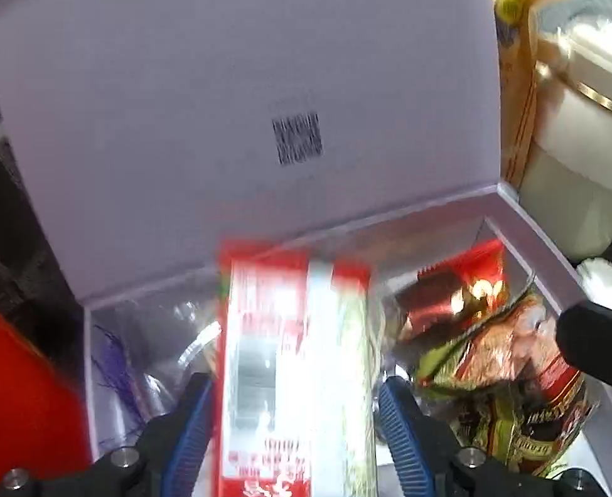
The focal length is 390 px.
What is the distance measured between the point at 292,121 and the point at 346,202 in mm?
42

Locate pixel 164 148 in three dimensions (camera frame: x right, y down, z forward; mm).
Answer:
(-50, -37, 130)

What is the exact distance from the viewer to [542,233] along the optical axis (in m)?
0.16

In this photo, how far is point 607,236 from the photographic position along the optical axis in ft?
0.61

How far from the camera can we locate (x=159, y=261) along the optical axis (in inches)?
5.81

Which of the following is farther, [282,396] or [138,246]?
[138,246]

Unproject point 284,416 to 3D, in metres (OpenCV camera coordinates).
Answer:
(-0.006, 0.050, 0.107)

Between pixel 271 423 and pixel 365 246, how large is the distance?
0.317 ft

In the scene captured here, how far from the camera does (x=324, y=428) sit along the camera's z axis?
0.11 m

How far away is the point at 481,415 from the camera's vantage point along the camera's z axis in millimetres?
120

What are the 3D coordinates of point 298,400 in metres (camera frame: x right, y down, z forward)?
(-0.002, 0.046, 0.111)

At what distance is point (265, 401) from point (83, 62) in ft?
0.42

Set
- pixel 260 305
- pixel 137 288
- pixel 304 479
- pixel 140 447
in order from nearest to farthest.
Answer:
pixel 140 447
pixel 304 479
pixel 260 305
pixel 137 288

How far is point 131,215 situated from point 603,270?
0.866 feet

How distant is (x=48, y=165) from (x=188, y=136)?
5.5cm

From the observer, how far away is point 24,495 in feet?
0.16

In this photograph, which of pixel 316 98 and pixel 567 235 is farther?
pixel 567 235

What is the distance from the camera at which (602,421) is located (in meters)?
0.12

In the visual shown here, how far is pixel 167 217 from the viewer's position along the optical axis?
14.1 centimetres

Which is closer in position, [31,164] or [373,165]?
[31,164]

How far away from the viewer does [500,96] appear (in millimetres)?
164

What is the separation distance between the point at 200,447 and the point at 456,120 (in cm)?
16.4

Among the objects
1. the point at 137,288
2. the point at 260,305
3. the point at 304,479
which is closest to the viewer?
the point at 304,479
